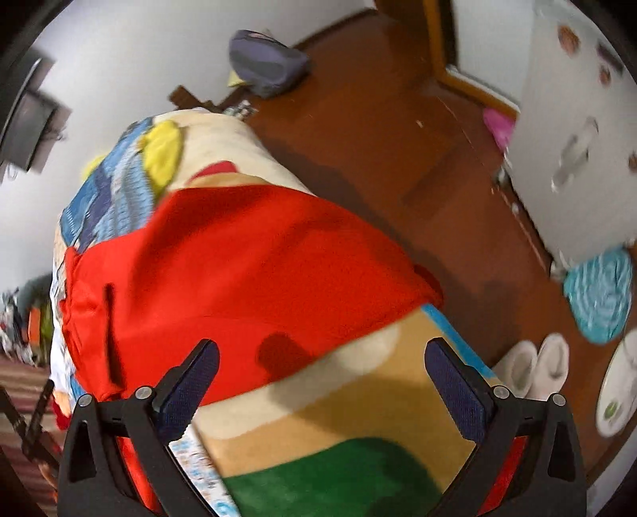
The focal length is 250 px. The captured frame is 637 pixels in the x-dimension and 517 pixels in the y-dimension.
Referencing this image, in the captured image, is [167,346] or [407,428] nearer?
[407,428]

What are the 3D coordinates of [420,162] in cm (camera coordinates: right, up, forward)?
(32.1, 34.4, 69.6)

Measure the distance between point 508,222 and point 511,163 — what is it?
0.572 feet

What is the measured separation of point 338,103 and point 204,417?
1.133 m

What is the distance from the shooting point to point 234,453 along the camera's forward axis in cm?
11.8

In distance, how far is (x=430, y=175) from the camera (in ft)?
2.214

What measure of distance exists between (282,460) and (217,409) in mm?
55

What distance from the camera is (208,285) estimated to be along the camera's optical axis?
0.163 m

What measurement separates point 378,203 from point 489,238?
35.1 cm

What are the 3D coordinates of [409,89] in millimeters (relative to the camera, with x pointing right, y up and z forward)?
(374, 756, 779)

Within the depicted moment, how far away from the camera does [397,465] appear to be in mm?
94

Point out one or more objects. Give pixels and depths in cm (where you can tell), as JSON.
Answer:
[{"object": "red garment", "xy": [239, 271], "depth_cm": 16.8}, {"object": "grey bag", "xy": [267, 60]}, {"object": "blanket", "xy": [339, 414], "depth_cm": 12.0}, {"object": "teal cushion", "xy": [601, 294]}, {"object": "brown floor", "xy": [378, 131], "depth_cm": 78.1}]

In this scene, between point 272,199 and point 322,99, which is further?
point 322,99

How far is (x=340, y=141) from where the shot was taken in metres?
0.833

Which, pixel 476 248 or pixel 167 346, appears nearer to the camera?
pixel 167 346

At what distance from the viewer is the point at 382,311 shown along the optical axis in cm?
15.2

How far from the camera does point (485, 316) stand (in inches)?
21.00

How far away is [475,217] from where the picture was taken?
0.596 m
